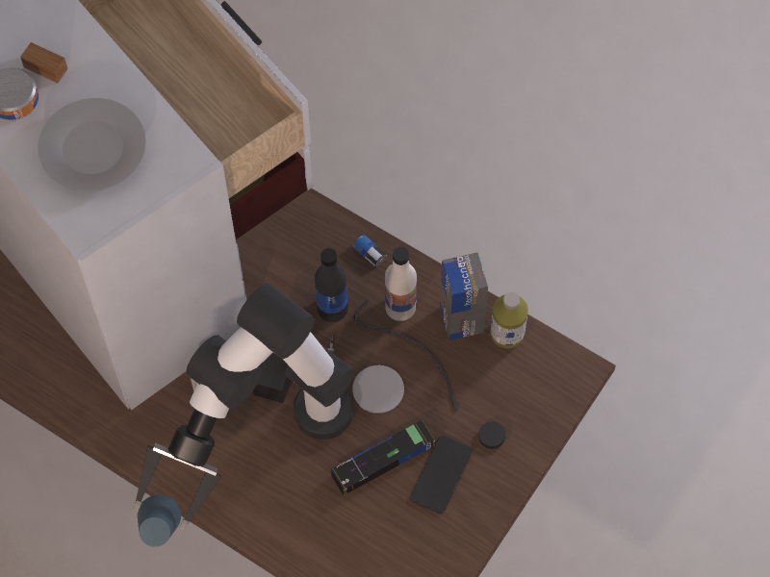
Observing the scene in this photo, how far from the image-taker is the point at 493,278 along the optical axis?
460.0cm

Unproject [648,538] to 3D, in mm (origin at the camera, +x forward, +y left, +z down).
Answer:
(4313, -600, 569)

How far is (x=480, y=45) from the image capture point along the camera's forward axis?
4889 mm

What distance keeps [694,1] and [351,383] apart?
1833 millimetres

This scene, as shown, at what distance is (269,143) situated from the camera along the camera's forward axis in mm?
3206

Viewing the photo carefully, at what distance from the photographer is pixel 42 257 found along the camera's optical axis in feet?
10.949

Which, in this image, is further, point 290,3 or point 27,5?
point 290,3

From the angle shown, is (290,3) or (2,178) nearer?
(2,178)

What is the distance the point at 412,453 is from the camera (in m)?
3.540

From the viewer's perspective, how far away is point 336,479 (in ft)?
11.521

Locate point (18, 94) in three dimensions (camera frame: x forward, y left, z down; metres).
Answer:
(3.129, 0.605, -0.320)

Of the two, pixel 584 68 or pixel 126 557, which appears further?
pixel 584 68

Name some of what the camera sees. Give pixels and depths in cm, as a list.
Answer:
- plate (91,144): 312.2 cm
- block (43,62): 315.6 cm

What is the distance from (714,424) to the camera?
443.2 cm

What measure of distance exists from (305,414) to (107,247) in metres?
0.662

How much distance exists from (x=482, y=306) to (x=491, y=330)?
0.328 feet

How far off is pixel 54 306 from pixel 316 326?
1.651 feet

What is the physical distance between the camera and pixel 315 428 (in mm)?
3553
